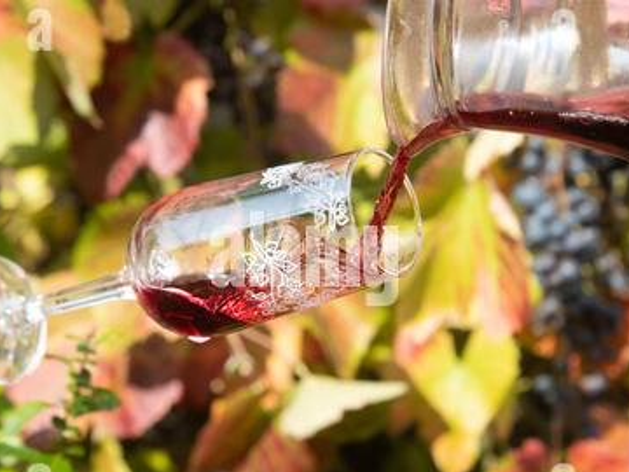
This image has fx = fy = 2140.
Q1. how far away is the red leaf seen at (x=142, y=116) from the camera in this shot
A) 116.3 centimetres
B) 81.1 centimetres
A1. A

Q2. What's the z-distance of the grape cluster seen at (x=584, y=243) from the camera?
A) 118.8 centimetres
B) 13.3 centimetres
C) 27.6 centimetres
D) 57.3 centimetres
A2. A

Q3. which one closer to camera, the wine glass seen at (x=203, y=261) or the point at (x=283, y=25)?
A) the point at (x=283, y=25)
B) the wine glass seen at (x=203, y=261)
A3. B

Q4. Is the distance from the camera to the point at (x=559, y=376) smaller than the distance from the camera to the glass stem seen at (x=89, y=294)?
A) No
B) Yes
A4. A

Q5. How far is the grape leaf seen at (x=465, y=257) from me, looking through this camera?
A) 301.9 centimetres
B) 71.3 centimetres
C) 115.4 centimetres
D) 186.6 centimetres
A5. C

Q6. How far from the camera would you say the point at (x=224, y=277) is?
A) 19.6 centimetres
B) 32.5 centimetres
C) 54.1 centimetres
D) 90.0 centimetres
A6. D

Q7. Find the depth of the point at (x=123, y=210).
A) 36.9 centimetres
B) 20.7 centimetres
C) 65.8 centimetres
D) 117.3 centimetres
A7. D

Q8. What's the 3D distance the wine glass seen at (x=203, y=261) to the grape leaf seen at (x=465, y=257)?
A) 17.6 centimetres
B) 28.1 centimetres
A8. B

